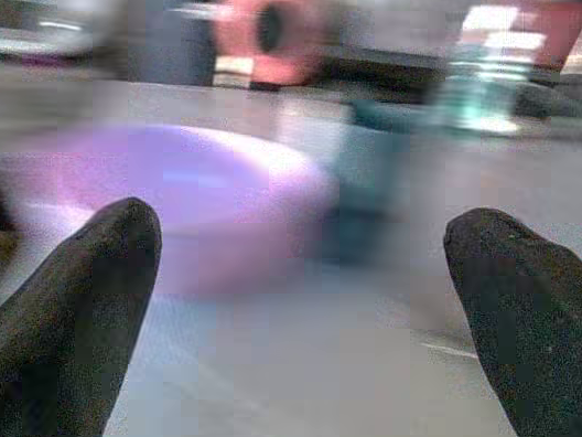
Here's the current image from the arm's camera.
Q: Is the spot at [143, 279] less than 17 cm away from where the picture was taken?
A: yes
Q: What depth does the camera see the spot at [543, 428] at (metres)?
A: about 0.072 m
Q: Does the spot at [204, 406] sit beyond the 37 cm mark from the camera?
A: no
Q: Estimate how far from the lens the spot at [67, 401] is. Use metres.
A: about 0.062 m
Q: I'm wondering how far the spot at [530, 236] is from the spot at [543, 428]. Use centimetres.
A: about 3.2 cm
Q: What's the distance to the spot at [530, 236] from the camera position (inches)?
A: about 3.3 in
